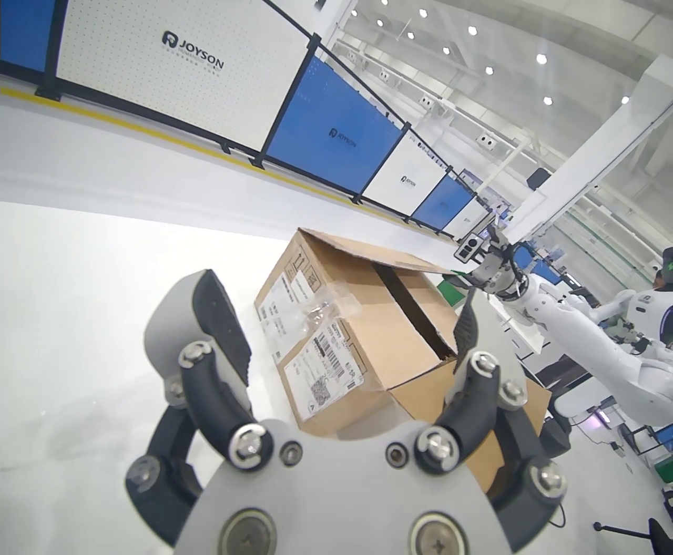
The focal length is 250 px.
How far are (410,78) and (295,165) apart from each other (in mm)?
5530

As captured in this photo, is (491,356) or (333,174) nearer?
(491,356)

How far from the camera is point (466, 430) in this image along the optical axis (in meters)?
0.07

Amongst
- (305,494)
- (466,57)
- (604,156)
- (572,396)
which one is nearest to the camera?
(305,494)

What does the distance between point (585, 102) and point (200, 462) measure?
7.11m

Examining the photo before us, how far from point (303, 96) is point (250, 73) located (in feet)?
1.61

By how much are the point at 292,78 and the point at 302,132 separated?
470 mm

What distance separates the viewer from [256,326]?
39.5cm

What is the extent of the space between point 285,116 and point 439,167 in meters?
2.69

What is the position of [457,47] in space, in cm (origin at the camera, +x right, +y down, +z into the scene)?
(261.9, -532.7, 543.2)

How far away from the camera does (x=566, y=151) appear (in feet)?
15.99

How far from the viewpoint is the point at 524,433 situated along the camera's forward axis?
7.2 cm

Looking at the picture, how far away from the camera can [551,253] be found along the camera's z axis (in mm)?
5672

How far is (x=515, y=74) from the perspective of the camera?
506.4cm

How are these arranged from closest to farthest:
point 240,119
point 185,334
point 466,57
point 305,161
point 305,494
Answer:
point 305,494, point 185,334, point 240,119, point 305,161, point 466,57

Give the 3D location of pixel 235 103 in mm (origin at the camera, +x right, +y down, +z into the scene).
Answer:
(-881, -1419, 1979)

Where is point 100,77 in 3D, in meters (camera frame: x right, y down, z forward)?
(-1.564, -1.289, 1.446)

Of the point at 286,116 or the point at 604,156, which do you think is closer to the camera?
the point at 286,116

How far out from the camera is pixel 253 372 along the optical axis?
342mm

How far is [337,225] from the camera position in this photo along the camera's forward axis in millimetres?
2667

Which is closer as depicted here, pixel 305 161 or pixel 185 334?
pixel 185 334

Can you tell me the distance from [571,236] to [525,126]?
2.66 meters

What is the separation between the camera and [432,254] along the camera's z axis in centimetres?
419.8
